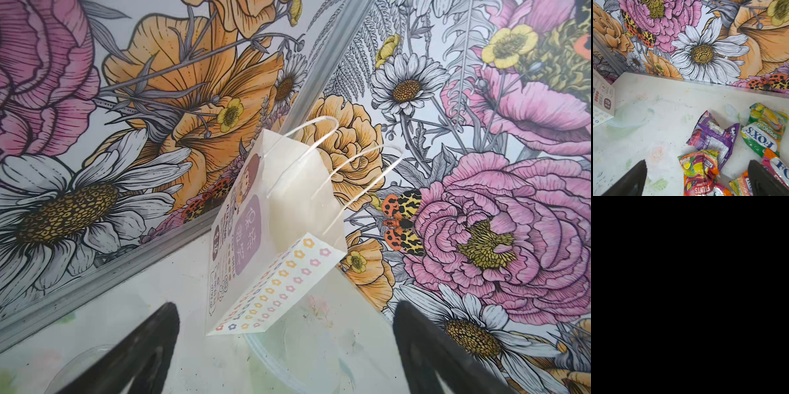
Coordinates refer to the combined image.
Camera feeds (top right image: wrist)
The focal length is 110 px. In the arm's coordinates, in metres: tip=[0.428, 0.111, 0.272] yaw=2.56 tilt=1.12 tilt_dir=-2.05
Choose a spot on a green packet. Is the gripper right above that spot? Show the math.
Green packet: pixel (764, 130)
Going straight down, the gripper lands at: (716, 183)
Offset right in the picture: about 0.144 m
Offset up in the picture: about 0.107 m
Picture right, in the arm's axes = (cos(yaw), sin(yaw)) = (cos(2.56), sin(2.56)) = (-0.836, 0.549)
Picture up, in the arm's axes = (-sin(yaw), cos(yaw)) = (-0.549, -0.836)
Move = offset right * picture right + offset up * picture up = 0.144 * (-0.836, 0.549) + 0.107 * (-0.549, -0.836) = (-0.179, -0.010) m
New position = tip + move = (0.428, 0.111) + (-0.179, -0.010) = (0.249, 0.101) m
Distance to move = sqrt((-0.179)^2 + (-0.010)^2) = 0.179 m
Lined up (within 0.02 m)? 0.179 >= 0.02, so no
